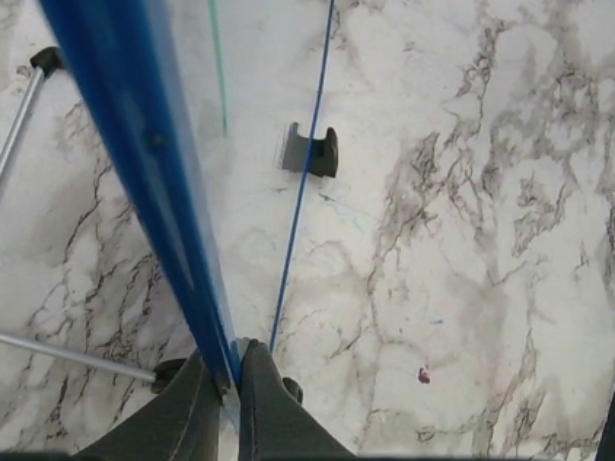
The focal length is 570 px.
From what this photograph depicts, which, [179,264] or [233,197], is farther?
[233,197]

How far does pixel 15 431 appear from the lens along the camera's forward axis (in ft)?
0.753

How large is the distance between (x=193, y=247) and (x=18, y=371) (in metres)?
0.210

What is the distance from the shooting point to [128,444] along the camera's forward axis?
0.077 metres

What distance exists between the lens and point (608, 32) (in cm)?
55.1

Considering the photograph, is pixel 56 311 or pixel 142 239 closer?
pixel 56 311

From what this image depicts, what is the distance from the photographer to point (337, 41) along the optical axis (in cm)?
39.3

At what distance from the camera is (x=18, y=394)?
0.772ft

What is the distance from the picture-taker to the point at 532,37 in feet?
1.626

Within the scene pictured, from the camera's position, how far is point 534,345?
385 mm

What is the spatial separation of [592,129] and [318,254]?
294 mm

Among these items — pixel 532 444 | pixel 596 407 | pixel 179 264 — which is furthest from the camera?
pixel 596 407

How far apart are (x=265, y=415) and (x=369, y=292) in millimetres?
251

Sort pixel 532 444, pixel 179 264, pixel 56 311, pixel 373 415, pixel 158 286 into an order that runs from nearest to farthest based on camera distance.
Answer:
pixel 179 264
pixel 56 311
pixel 158 286
pixel 373 415
pixel 532 444

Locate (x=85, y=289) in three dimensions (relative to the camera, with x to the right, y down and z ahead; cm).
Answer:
(-10.6, 2.8, 26.4)

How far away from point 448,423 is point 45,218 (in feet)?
0.817

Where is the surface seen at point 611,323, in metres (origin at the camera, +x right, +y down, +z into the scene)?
(0.220, 0.068, 0.427)

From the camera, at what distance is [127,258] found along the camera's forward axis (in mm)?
278

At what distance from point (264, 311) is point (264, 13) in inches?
7.45

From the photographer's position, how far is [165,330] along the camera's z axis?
0.275 meters

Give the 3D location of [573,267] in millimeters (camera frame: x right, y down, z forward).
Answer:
(191, 28, 427)

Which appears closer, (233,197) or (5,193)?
(5,193)

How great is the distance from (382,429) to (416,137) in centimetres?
19.4
